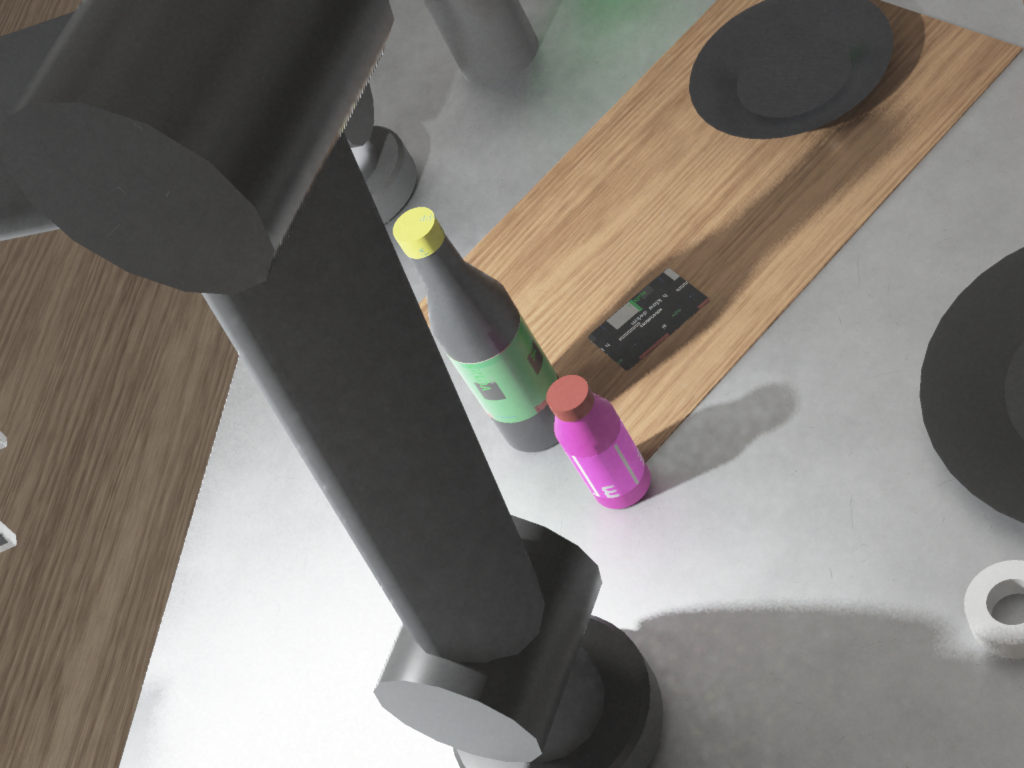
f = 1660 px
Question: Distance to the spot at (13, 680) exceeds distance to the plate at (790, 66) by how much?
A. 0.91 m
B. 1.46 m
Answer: A. 0.91 m

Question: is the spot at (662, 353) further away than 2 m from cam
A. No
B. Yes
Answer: A. No

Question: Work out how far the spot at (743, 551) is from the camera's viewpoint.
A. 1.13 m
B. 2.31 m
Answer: A. 1.13 m

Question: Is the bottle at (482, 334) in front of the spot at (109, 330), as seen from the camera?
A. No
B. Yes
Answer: B. Yes

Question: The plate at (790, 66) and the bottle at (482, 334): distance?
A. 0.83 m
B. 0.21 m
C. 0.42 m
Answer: C. 0.42 m

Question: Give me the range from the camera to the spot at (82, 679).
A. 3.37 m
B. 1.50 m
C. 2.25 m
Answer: C. 2.25 m

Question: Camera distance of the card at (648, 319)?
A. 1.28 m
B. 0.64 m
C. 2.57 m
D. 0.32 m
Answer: A. 1.28 m

